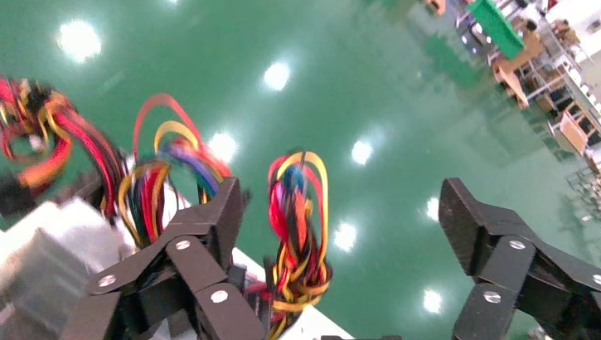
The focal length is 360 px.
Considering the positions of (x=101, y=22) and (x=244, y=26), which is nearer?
(x=101, y=22)

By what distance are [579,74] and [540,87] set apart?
62.3 centimetres

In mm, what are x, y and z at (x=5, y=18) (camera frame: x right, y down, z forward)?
(-1022, -525, 1296)

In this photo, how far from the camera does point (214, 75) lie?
5.765 feet

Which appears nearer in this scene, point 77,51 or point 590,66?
point 77,51

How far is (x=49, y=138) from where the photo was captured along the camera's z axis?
248mm

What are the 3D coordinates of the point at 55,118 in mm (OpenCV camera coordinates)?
(-164, -35, 249)

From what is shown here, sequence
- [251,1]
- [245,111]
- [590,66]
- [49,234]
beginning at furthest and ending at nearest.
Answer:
1. [590,66]
2. [251,1]
3. [245,111]
4. [49,234]

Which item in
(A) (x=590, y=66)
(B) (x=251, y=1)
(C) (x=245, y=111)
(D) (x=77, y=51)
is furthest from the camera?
(A) (x=590, y=66)

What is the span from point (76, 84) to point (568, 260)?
5.138 ft

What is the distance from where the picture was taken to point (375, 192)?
2.11m

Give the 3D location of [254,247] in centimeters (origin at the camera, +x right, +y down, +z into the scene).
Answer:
(-18.5, 31.8, 149.1)

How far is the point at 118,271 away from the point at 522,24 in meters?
5.60

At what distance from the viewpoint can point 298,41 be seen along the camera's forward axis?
2298 millimetres

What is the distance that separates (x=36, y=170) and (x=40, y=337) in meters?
0.16

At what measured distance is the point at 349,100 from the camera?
7.719ft

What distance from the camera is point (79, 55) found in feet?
4.58

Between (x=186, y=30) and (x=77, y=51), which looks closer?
(x=77, y=51)

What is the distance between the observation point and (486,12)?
414.1 centimetres

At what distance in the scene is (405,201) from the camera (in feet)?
7.35

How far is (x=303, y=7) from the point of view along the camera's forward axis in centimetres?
250.4

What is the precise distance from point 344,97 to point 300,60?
367 mm

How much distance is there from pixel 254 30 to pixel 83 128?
199.2cm
